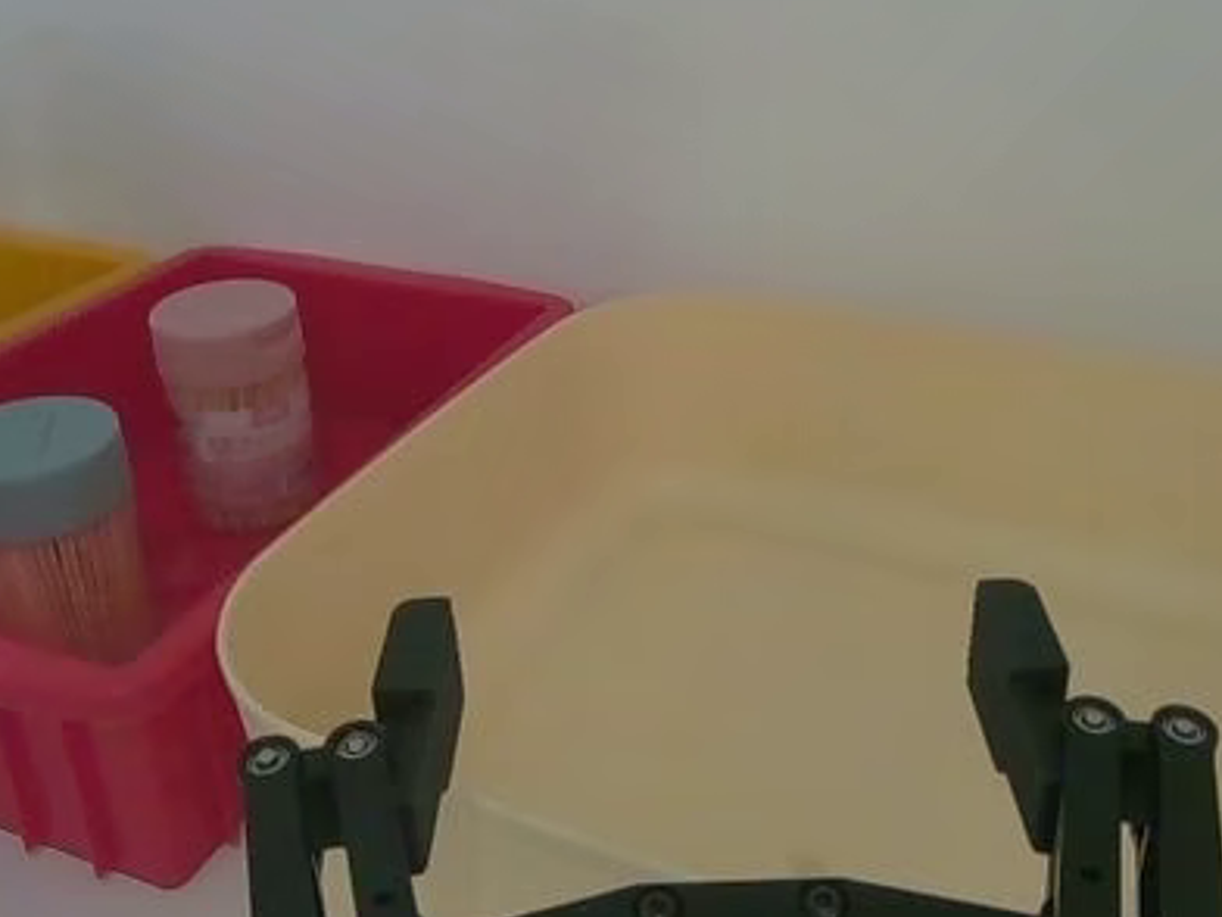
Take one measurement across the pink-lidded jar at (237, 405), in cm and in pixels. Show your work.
Real size ≈ 4.3 cm
Endpoints: (180, 417), (305, 392)
Apparent size = sqrt((305 - 180)^2 + (417 - 392)^2) = 127 px
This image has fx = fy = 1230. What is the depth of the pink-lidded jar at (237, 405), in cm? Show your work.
Depth = focal length * real size / apparent size = 1230 * 4.3 / 127 = 41.6 cm
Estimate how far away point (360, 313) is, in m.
0.495
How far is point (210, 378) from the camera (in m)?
0.412
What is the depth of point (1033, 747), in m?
0.150
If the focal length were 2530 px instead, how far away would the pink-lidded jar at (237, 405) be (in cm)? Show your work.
Depth = focal length * real size / apparent size = 2530 * 4.3 / 127 = 85.7 cm
